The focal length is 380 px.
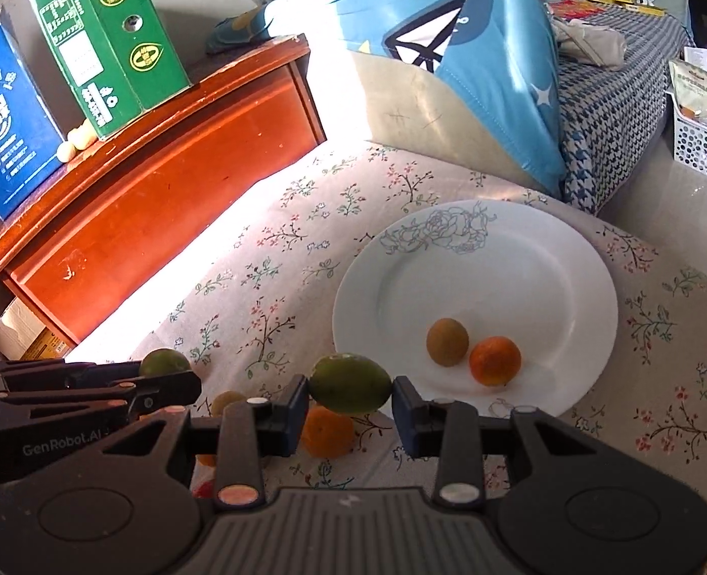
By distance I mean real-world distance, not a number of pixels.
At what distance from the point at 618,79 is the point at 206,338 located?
2.313 ft

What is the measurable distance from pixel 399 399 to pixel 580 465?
69 millimetres

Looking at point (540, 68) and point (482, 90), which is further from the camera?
point (482, 90)

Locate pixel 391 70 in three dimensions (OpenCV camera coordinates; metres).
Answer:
(0.040, -0.227, 0.345)

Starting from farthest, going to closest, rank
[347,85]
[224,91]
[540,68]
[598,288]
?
[347,85] → [224,91] → [540,68] → [598,288]

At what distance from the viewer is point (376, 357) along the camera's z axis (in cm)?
25.1

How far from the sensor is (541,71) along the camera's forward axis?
0.809ft

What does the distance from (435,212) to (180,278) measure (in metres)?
0.286

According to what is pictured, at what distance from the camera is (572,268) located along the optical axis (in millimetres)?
245

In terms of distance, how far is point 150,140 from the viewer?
0.355 meters

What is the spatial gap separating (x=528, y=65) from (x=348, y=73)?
0.742 ft

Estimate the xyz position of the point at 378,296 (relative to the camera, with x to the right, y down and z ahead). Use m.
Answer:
(0.019, 0.007, 0.287)

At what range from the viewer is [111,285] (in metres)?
0.395

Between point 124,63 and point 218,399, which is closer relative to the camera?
point 218,399

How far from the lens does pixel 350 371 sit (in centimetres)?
14.1

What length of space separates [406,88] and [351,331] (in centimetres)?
26.0

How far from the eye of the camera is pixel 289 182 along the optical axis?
45.6 cm

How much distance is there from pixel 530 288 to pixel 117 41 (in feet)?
1.451

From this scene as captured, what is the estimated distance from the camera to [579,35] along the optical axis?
364 millimetres

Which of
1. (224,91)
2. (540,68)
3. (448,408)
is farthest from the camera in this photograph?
(224,91)

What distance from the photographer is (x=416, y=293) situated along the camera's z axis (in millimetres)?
283

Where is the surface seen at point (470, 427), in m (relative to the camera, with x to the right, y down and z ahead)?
(0.027, 0.032, 0.080)

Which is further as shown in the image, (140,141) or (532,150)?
(140,141)
